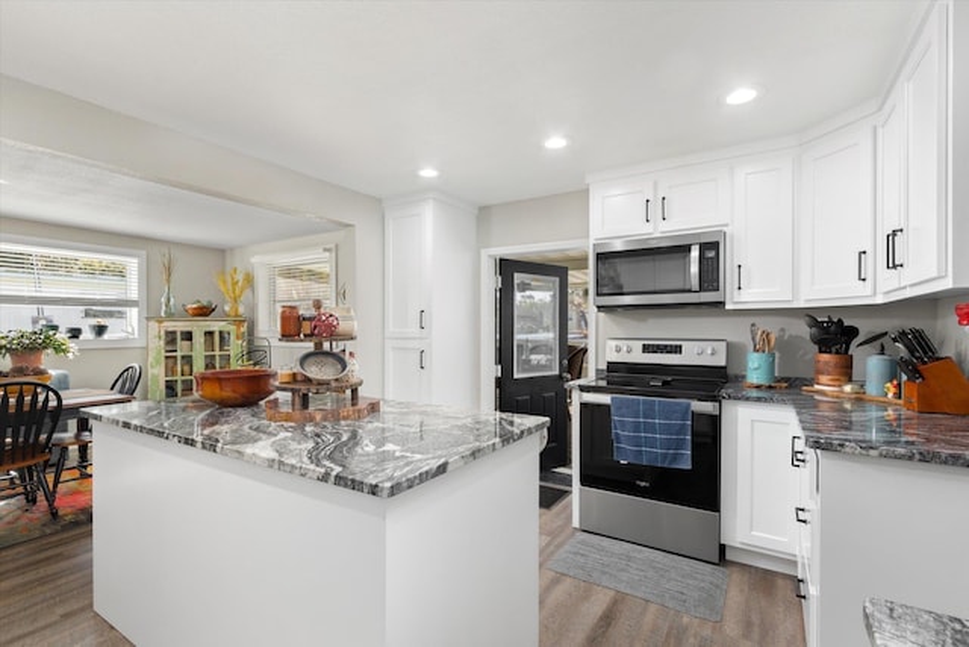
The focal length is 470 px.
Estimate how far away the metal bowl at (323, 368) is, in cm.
183.0
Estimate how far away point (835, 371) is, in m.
2.43
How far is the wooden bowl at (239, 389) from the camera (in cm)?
190.3
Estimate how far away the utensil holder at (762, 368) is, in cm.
268.0
